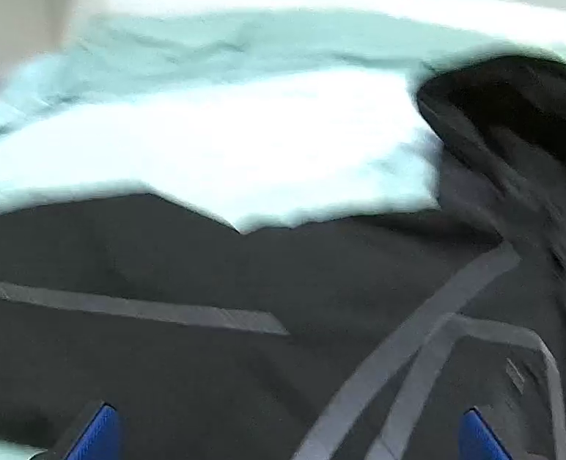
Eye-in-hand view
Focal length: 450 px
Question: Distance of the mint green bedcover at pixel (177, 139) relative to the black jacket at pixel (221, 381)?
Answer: Just about 383 mm.

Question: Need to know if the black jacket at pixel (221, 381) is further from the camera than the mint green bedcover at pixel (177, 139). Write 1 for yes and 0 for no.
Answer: 0

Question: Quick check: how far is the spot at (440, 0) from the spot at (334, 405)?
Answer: Approximately 808 mm.

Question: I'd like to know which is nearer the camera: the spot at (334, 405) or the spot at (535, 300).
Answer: The spot at (334, 405) sits closer.

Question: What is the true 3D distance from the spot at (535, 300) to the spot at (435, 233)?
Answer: roughly 92 mm

